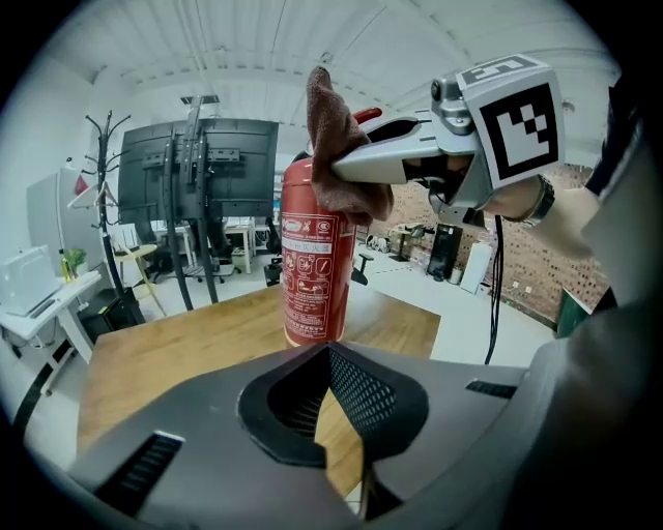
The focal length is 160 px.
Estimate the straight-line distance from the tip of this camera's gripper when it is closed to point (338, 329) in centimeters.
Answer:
19.6

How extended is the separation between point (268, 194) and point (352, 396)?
1146mm

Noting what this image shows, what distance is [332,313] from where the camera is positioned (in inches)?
10.26

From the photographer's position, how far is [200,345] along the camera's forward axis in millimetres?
303

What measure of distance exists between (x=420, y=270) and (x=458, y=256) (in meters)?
0.86

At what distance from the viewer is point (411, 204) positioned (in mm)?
3559

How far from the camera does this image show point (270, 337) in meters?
0.37

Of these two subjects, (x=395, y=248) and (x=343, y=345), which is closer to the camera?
(x=343, y=345)

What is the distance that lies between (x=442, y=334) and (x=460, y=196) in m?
1.85

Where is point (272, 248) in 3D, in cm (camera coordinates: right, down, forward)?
(-84.8, -17.3, 237.8)

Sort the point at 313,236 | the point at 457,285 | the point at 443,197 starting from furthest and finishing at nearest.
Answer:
the point at 457,285 → the point at 313,236 → the point at 443,197

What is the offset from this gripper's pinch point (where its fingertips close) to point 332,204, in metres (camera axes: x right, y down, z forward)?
(-0.003, -0.115, 0.058)

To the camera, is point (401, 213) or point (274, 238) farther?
point (401, 213)

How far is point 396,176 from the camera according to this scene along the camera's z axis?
118mm

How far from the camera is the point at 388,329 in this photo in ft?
1.41

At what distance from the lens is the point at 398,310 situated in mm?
528

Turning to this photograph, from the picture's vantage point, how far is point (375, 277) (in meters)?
2.61

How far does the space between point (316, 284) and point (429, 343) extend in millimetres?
396

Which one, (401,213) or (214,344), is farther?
(401,213)

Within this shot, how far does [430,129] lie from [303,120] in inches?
146.56

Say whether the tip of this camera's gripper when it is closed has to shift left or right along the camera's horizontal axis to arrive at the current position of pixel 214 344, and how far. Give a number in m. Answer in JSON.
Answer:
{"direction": "left", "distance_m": 0.292}

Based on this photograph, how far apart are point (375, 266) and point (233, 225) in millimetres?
2696

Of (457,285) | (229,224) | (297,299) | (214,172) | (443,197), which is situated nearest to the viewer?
(443,197)

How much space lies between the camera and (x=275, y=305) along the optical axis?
1.674ft

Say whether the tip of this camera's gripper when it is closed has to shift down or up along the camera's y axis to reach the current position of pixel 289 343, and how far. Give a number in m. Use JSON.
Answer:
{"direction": "down", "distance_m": 0.122}

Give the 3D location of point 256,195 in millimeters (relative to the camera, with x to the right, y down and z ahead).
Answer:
(-475, -437, 960)

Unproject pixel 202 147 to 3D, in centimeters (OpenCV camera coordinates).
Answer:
(-70.8, -64.2, 63.1)
